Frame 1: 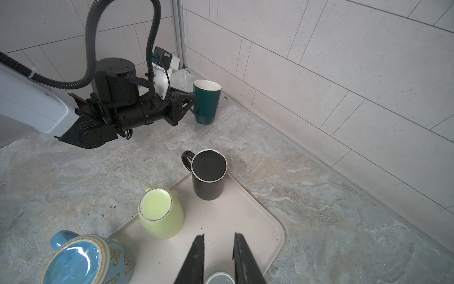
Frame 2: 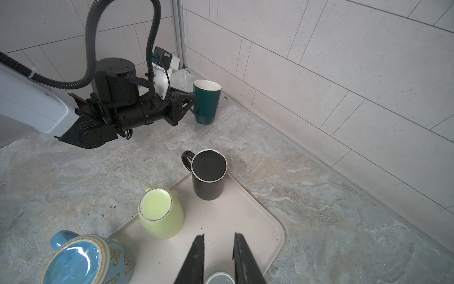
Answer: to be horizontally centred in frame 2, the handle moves right.
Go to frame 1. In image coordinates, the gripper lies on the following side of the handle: right.
